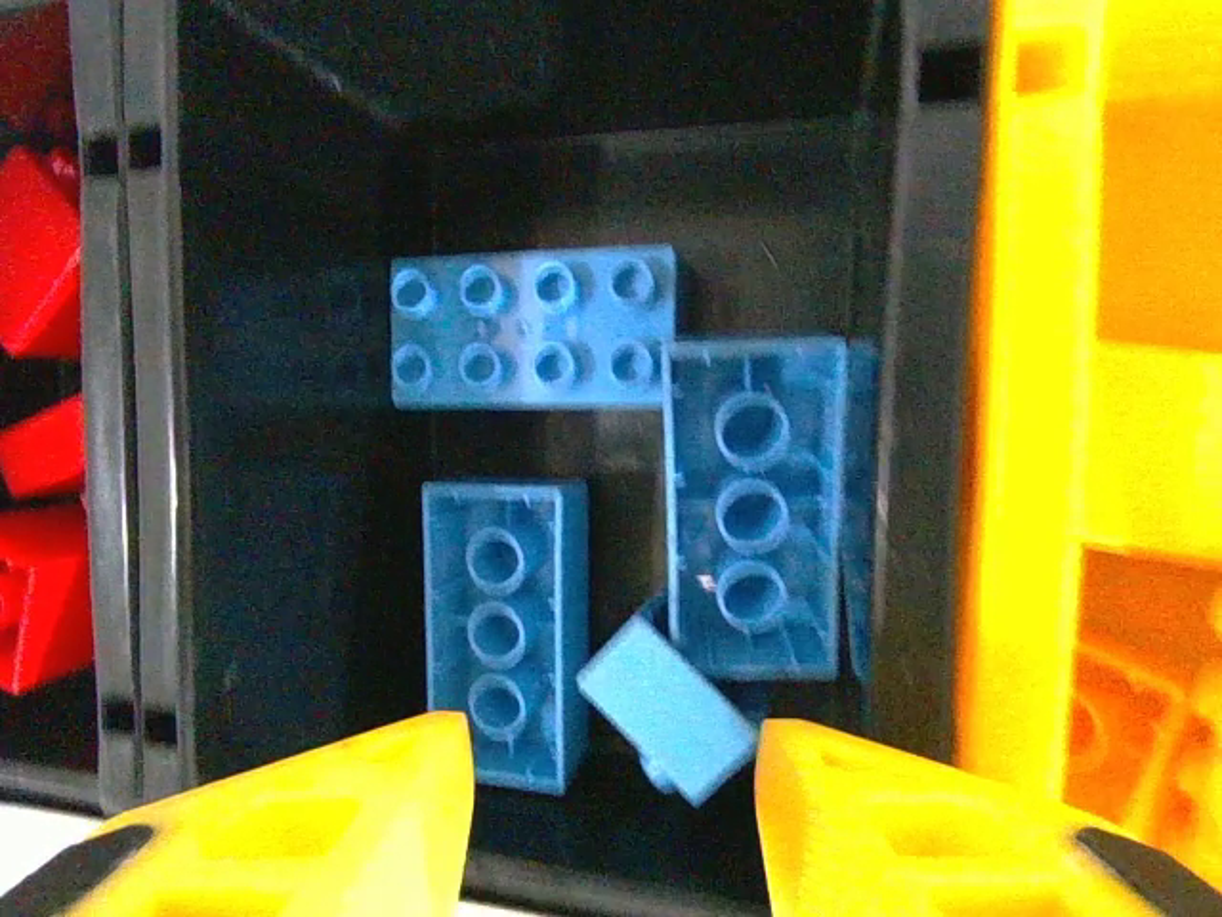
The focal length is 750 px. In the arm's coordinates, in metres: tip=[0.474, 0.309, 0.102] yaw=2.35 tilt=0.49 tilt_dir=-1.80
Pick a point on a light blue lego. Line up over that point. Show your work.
Light blue lego: pixel (690, 736)
Where the gripper would land: (687, 655)
Gap right in the picture ≈ 0.001 m
Gap up in the picture ≈ -0.015 m
Picture right, in the arm's axes = (cos(yaw), sin(yaw)) = (cos(2.35), sin(2.35)) = (-0.703, 0.711)
Picture up, in the arm's axes = (-sin(yaw), cos(yaw)) = (-0.711, -0.703)
Move = gap right · picture right + gap up · picture up = 0.001 · (-0.703, 0.711) + (-0.015) · (-0.711, -0.703) = (0.010, 0.011) m
New position = tip + move = (0.474, 0.309) + (0.010, 0.011) = (0.484, 0.320) m
Length of the move = √(0.010² + 0.011²) = 0.015 m
Lined up already (within 0.02 m)? 0.015 < 0.02, so yes
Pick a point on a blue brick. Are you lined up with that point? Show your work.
Blue brick: pixel (753, 405)
Where the gripper would land: (687, 655)
Gap right in the picture ≈ 0.012 m
Gap up in the picture ≈ 0.046 m
Picture right, in the arm's axes = (cos(yaw), sin(yaw)) = (cos(2.35), sin(2.35)) = (-0.703, 0.711)
Picture up, in the arm's axes = (-sin(yaw), cos(yaw)) = (-0.711, -0.703)
Move = gap right · picture right + gap up · picture up = 0.012 · (-0.703, 0.711) + 0.046 · (-0.711, -0.703) = (-0.041, -0.024) m
New position = tip + move = (0.474, 0.309) + (-0.041, -0.024) = (0.433, 0.285) m
Length of the move = √((-0.041)² + (-0.024)²) = 0.048 m
Lined up (within 0.02 m)? 0.048 ≥ 0.02, so no
